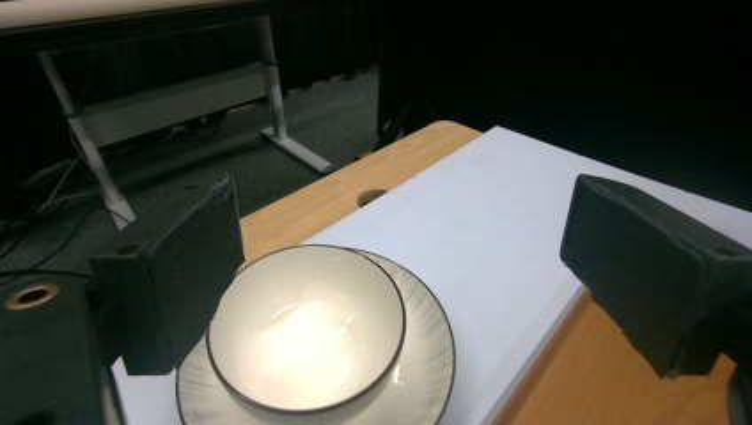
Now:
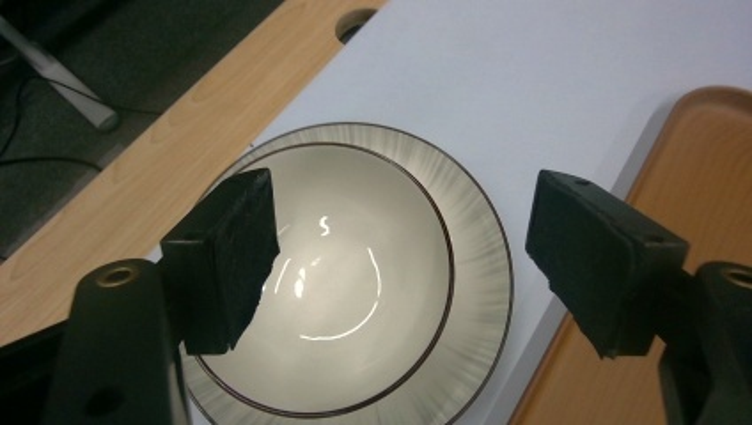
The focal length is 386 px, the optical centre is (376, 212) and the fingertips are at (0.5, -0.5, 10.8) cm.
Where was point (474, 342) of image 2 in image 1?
[419, 420]
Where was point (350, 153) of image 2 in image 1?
[348, 253]
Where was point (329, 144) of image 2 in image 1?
[335, 245]
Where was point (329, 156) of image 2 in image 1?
[333, 253]
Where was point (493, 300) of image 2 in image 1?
[438, 387]
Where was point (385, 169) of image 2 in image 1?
[369, 267]
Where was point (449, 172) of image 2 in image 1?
[420, 292]
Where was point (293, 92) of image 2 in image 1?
[317, 232]
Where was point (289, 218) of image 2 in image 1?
[296, 299]
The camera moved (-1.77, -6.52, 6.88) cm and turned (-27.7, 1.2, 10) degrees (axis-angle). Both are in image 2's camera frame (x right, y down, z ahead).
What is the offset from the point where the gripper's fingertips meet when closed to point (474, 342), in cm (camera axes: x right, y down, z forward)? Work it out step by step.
In image 1: (419, 420)
Lens distortion: small
With the camera's turn undone = (419, 420) rotated by (27.7, -1.2, -10) degrees = (422, 208)
Shift in y = 208 - 342 = -134 px
Pixels from centre = 208 - 212 = -4 px
Depth = (focal length * move down - pixels from centre * move ahead) / shift = (386 * (-6.52) - (-4) * 6.88) / (-134) = (-2516.72 - (-27.52)) / (-134) = -2489.2 / (-134) = 18.6 cm
Right of the camera = (x - centre x) * depth / focal length = (474 - 376) * 18.6 / 386 = 4.7 cm
Down from the camera = (y - centre y) * depth / focal length = (342 - 212) * 18.6 / 386 = 6.3 cm
Offset = (right, down, depth) - fingertips = (4.7, 6.3, 18.6) - (0.5, -0.5, 10.8) = (4.2, 6.8, 7.8) cm
Between the fingers? no
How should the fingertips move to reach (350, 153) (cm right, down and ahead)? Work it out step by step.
In image 1: (348, 253)
Lens distortion: small
With the camera's turn undone = (348, 253) rotated by (27.7, -1.2, -10) degrees = (328, 65)
Shift in y = 65 - 153 = -88 px
Pixels from centre = 65 - 212 = -147 px
Depth = (focal length * move down - pixels from centre * move ahead) / shift = (386 * (-6.52) - (-147) * 6.88) / (-88) = (-2516.72 - (-1011.36)) / (-88) = -1505.36 / (-88) = 17.1 cm
Right of the camera = (x - centre x) * depth / focal length = (350 - 376) * 17.1 / 386 = -1.2 cm
Down from the camera = (y - centre y) * depth / focal length = (153 - 212) * 17.1 / 386 = -2.6 cm
Offset = (right, down, depth) - fingertips = (-1.2, -2.6, 17.1) - (0.5, -0.5, 10.8) = (-1.7, -2.1, 6.3) cm
Between the fingers? no
